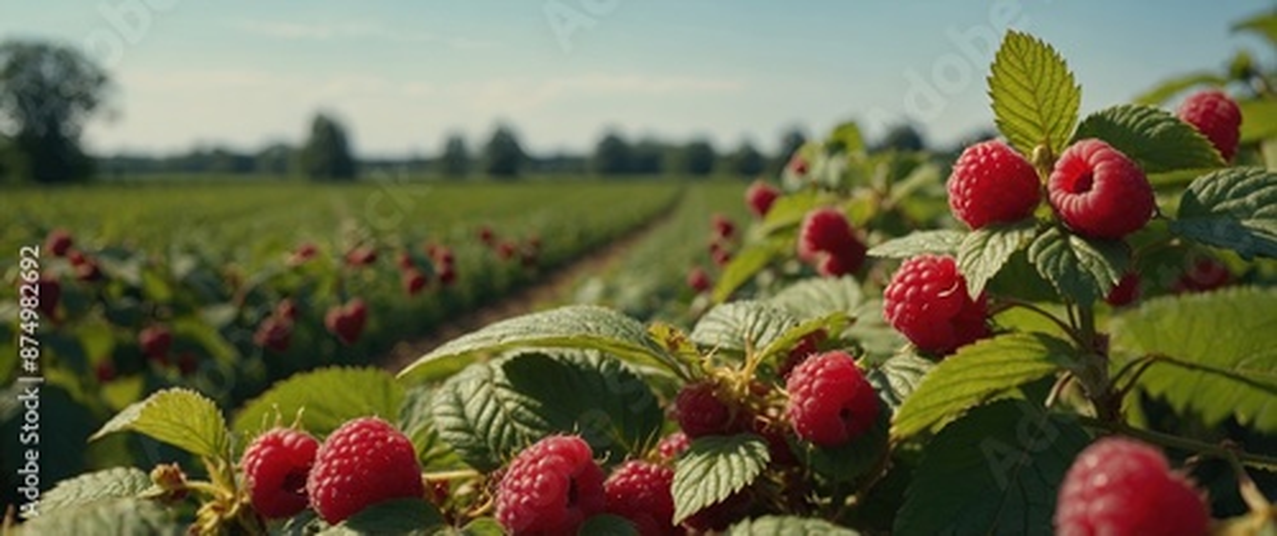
From the camera, how far is the raspberry at (x=363, y=468)?

approx. 28 centimeters

Judging by the image, how wide do you think the raspberry at (x=363, y=468) is?

approx. 2 centimeters

Depth reading at the green leaf at (x=545, y=335)?

approx. 29 centimeters

How far is the raspberry at (x=363, y=468) from the green leaf at (x=545, y=335)?

approx. 4 centimeters

